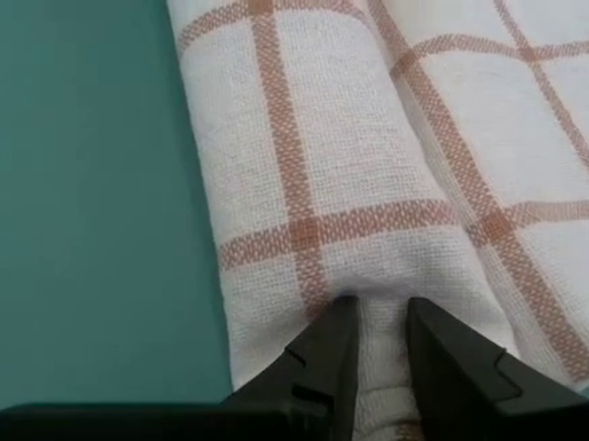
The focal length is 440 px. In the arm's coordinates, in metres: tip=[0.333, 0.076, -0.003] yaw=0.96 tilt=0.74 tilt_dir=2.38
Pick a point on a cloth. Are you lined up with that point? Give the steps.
Cloth: at (483, 155)
Spot straight below the gripper: (378, 316)
Error right in the picture ≈ 0.037 m
Error up in the picture ≈ 0.052 m
Picture right, in the arm's axes = (cos(yaw), sin(yaw)) = (cos(0.96), sin(0.96)) = (0.574, 0.819)
Picture up, in the arm's axes = (-sin(yaw), cos(yaw)) = (-0.819, 0.574)
Move = error right × picture right + error up × picture up = 0.037 × (0.574, 0.819) + 0.052 × (-0.819, 0.574) = (-0.021, 0.060) m
Goal = tip + move = (0.333, 0.076) + (-0.021, 0.060) = (0.312, 0.136) m
Distance to move = √((-0.021)² + 0.060²) = 0.064 m
Lined up (within 0.02 m)? 0.064 ≥ 0.02, so no
